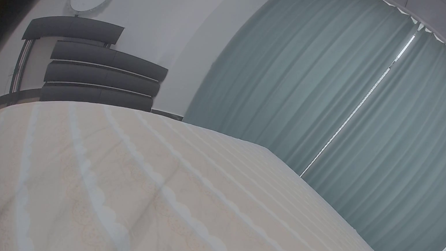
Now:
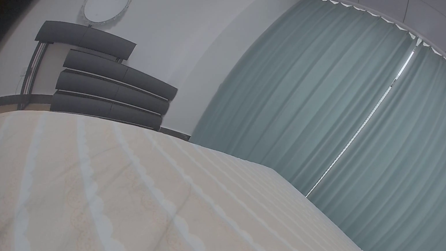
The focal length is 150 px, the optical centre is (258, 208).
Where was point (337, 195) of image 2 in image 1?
[331, 175]
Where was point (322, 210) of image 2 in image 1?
[317, 189]
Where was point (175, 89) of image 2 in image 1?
[166, 70]
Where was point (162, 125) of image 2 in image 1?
[153, 107]
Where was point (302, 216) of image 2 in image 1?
[293, 192]
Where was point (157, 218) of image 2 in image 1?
[146, 188]
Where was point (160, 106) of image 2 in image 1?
[150, 88]
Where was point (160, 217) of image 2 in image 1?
[148, 187]
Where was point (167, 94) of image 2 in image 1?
[157, 75]
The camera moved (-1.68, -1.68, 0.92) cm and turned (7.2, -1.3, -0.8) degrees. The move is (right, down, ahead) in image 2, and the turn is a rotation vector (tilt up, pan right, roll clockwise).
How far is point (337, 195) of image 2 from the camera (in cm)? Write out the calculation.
Match in image 1: (331, 175)
Lens distortion: too large to triangulate
Estimated depth ~ 123.3 cm
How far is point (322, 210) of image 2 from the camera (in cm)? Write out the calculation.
Match in image 1: (317, 189)
Lens distortion: small
Corrected for the turn = (317, 189) rotated by (-7.2, 1.3, 0.8) degrees = (321, 209)
Shift in x = 321 - 322 = -1 px, too small to triangulate
Estimated depth ~ 129.5 cm
